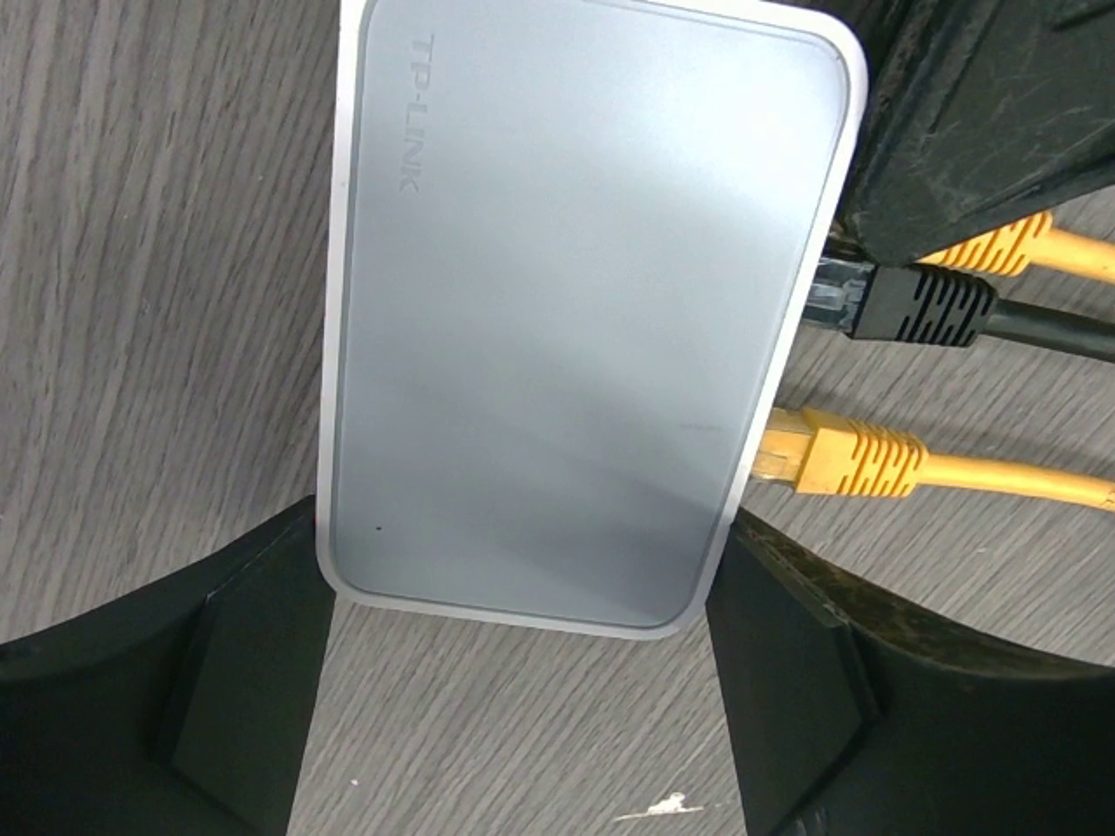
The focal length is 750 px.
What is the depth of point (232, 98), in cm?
11.7
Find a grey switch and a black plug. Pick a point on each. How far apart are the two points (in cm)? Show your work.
Grey switch: pixel (575, 314), depth ≈ 11.0 cm
Black plug: pixel (925, 307), depth ≈ 12.2 cm
Gap in the image plane ≈ 5.8 cm
Depth gap = 12.2 - 11.0 = 1.2 cm
Distance = √(gap in the image plane² + depth gap²) = √(5.8² + 1.2²) = 5.9 cm
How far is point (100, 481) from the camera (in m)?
0.147
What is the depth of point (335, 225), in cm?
10.5
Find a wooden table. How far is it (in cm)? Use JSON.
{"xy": [54, 349], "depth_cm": 13.5}
